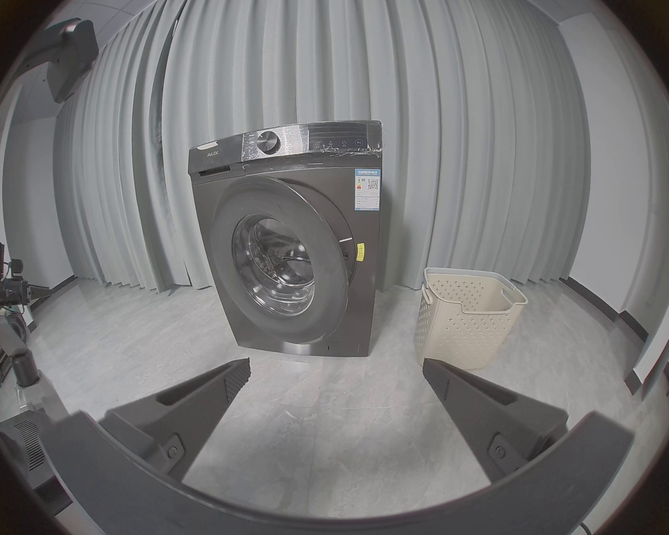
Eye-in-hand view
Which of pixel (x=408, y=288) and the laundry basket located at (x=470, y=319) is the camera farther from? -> pixel (x=408, y=288)
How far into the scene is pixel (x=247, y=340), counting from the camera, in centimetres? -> 75.5 cm
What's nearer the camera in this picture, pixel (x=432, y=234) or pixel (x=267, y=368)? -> pixel (x=267, y=368)
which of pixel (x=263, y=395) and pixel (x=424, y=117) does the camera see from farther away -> pixel (x=424, y=117)
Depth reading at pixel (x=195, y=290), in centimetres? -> 126.9 cm
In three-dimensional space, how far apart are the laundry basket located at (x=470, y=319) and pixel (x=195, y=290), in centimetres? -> 173.3 cm
